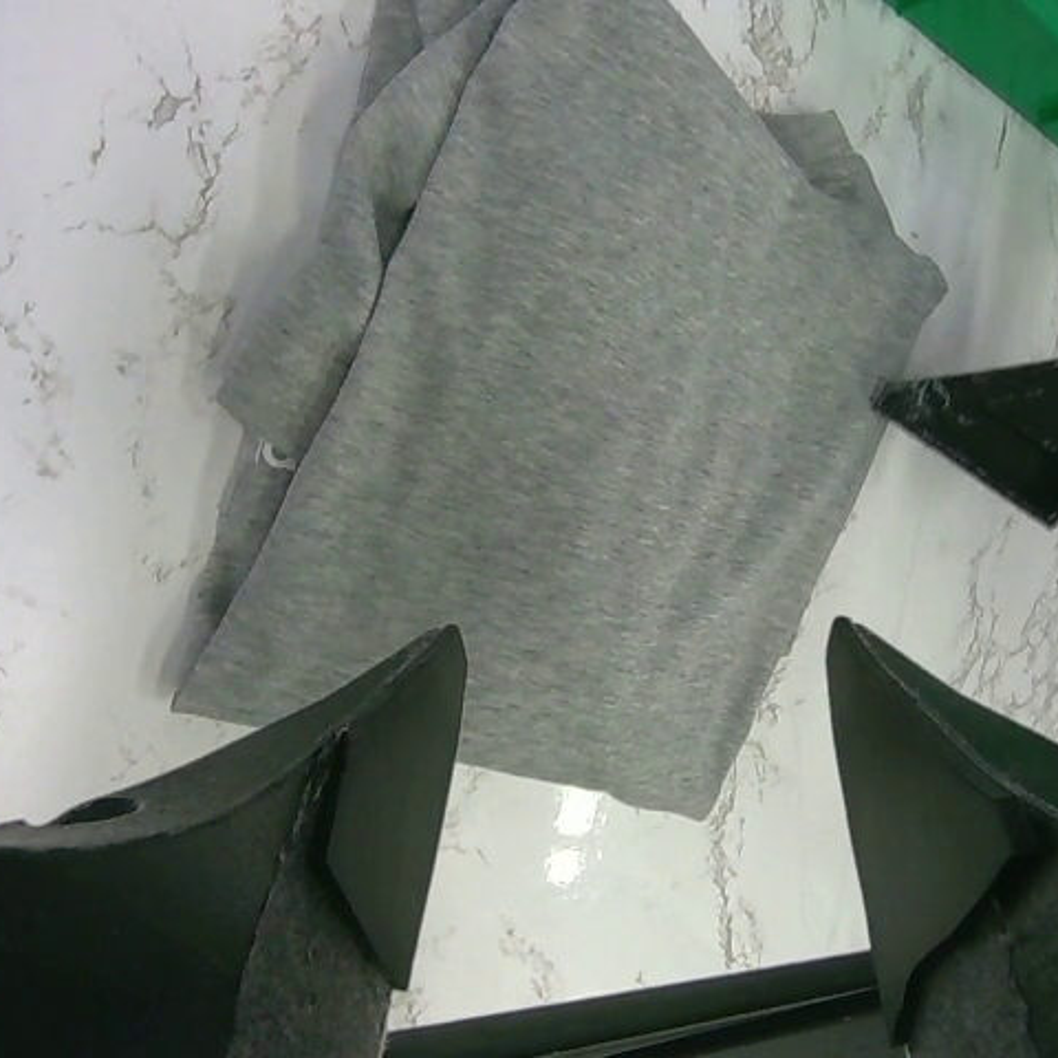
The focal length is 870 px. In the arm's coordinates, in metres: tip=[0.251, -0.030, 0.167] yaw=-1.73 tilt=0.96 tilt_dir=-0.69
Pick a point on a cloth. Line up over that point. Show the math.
Cloth: at (591, 320)
Spot straight below the gripper: (371, 559)
Gap right in the image: about 0.074 m
Gap up in the image: about 0.077 m
Image right, in the arm's axes = (cos(yaw), sin(yaw)) = (cos(-1.73), sin(-1.73)) = (-0.159, -0.987)
Image up, in the arm's axes = (-sin(yaw), cos(yaw)) = (0.987, -0.159)
Move = gap right * image right + gap up * image up = 0.074 * (-0.159, -0.987) + 0.077 * (0.987, -0.159) = (0.064, -0.085) m
Target = tip + move = (0.251, -0.030) + (0.064, -0.085) = (0.315, -0.115) m
Length of the move = sqrt(0.064^2 + (-0.085)^2) = 0.106 m
Already lined up (within 0.02 m)? 0.106 >= 0.02, so no
